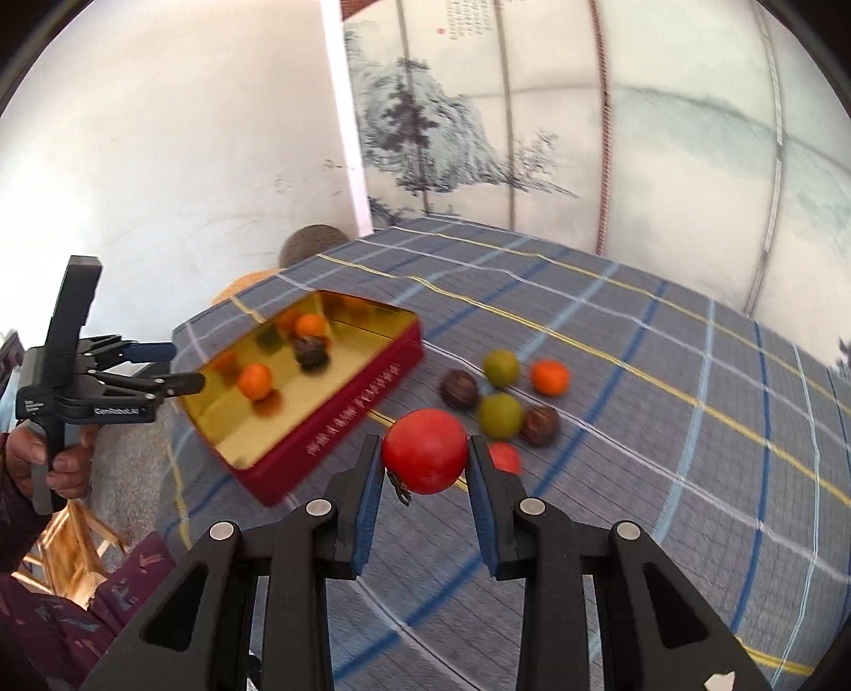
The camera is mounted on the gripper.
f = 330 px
Does the plaid cloth at (654, 358) have to move left or right to be centred horizontally in the picture?
left
in this photo, which way does the red fruit at (424, 447) have to slide to end up at the plaid cloth at (654, 358): right or left?
right
If the gripper picked up the plaid cloth at (654, 358), would it bring it closer to the camera or farther from the camera to place it at the red fruit at (424, 447)?
closer
Is the red fruit at (424, 447) narrow enough to fit in a gripper that opens to 1 centimeter?
no
